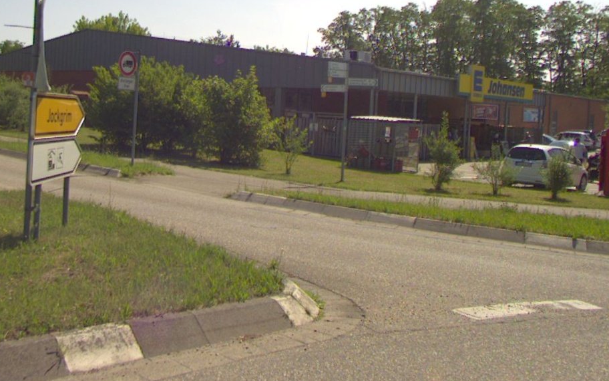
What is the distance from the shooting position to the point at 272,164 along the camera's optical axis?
2289 centimetres

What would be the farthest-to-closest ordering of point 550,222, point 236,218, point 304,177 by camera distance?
point 304,177
point 550,222
point 236,218

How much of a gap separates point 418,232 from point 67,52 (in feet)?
147

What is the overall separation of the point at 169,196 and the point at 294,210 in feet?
7.16

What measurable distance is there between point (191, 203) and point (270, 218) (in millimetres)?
1586

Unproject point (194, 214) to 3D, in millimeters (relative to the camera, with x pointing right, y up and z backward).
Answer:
(-1611, -353, -9695)

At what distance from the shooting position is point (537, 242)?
33.8ft

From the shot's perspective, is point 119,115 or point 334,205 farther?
point 119,115

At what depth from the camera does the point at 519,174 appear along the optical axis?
23.8 m

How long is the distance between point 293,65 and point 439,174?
18.3 metres

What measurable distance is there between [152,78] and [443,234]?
51.2ft

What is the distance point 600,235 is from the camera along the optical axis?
10.5 meters

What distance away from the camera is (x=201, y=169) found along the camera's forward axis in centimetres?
1878

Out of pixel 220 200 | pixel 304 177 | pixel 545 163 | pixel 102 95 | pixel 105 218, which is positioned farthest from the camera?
pixel 102 95

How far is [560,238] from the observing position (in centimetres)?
1035

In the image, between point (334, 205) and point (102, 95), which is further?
point (102, 95)

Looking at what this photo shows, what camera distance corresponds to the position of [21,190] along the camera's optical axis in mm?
8939

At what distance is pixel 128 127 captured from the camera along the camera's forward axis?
23.1 metres

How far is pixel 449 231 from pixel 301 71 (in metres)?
26.0

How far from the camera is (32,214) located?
7.04 m

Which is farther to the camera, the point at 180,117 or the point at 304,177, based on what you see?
the point at 180,117

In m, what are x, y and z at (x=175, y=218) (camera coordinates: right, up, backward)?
(-1.75, -0.38, -8.99)

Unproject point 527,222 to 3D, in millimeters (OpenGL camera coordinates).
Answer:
(3256, -428, -10773)
